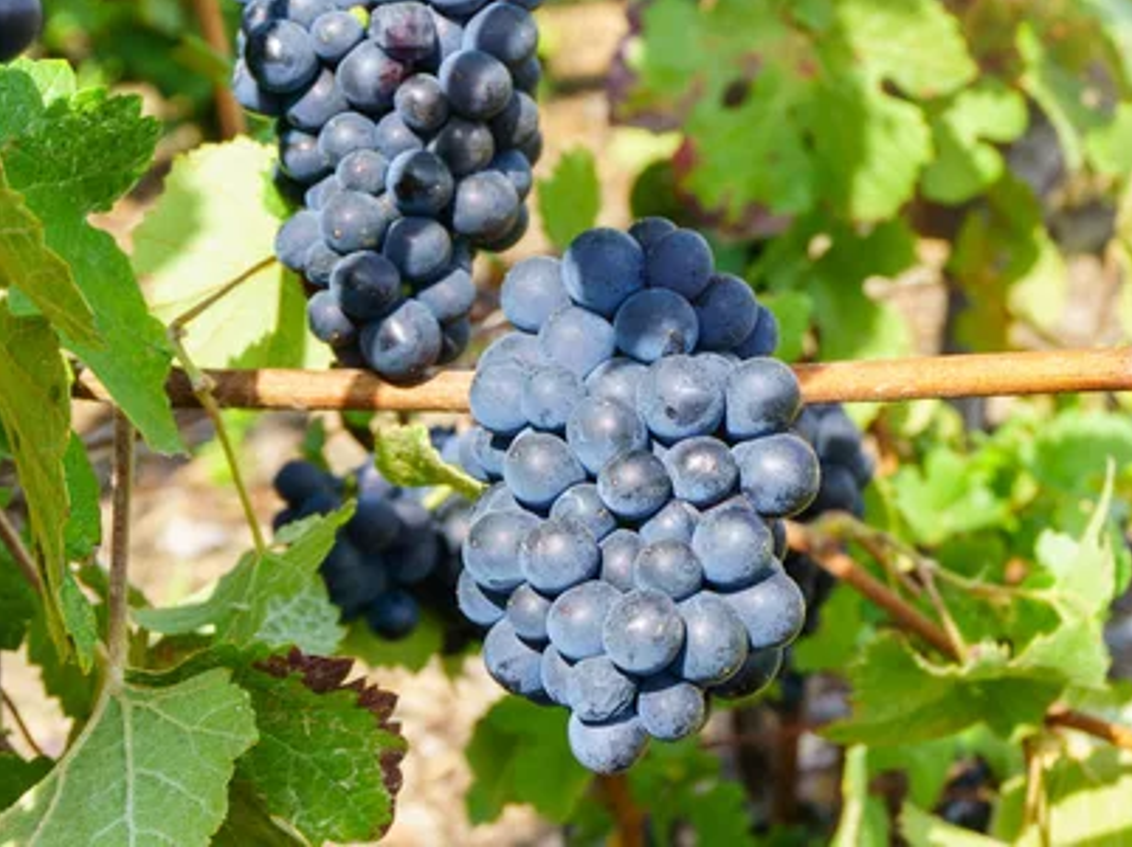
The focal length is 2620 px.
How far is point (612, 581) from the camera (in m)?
0.479
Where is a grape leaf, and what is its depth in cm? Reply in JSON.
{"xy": [32, 434], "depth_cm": 45.5}
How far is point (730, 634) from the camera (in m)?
0.469
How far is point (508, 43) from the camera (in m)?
0.535
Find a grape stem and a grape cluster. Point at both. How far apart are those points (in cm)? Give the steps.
Grape stem: pixel (119, 547), depth ~ 51.6 cm
Grape cluster: pixel (634, 491), depth ~ 47.8 cm
Gap in the image plane ~ 10.3 cm
Depth gap = 51.6 - 47.8 = 3.8 cm
Distance = sqrt(gap in the image plane**2 + depth gap**2) = sqrt(10.3**2 + 3.8**2) = 11.0 cm
